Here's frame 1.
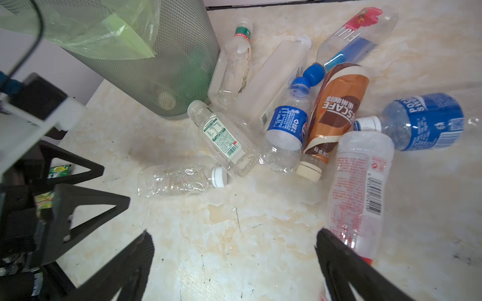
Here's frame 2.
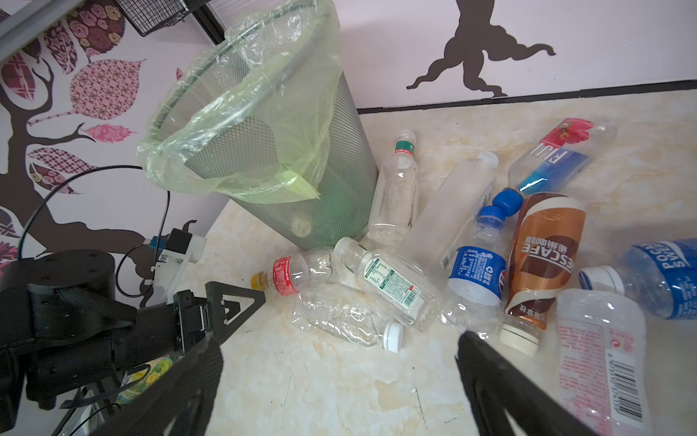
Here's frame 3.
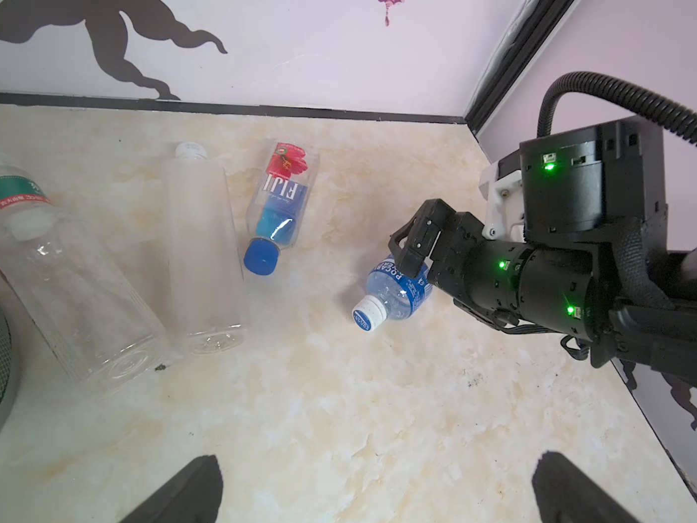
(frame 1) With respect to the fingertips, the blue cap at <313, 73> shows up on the right side of the frame.
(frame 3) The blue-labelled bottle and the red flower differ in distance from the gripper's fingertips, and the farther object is the red flower.
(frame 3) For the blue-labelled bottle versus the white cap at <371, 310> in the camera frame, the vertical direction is up.
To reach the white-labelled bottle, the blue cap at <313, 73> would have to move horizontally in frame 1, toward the left.
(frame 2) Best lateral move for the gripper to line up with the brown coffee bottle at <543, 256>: right.
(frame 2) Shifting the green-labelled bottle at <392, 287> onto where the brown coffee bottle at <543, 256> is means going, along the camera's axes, 14.8 centimetres right, 4.4 centimetres up and 4.6 centimetres back.
